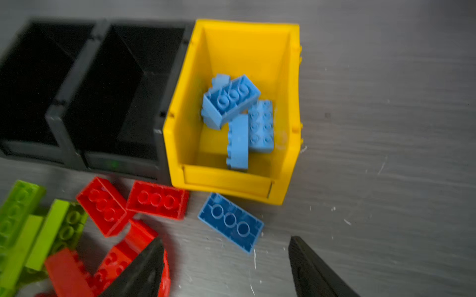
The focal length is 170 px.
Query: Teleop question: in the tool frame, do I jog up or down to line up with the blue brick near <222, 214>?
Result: Go down.
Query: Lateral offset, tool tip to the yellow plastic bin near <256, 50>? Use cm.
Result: Just about 3.9 cm right.
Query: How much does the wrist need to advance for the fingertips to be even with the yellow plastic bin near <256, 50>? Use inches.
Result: I'd say 6.9 in.
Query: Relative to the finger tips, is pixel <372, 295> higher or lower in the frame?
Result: In the frame, pixel <372, 295> appears lower than the finger tips.
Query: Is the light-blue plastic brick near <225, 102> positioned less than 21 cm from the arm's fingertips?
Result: Yes
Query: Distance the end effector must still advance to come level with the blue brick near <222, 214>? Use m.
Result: That'd be 0.068 m.
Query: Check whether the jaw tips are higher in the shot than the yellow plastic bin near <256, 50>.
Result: No.
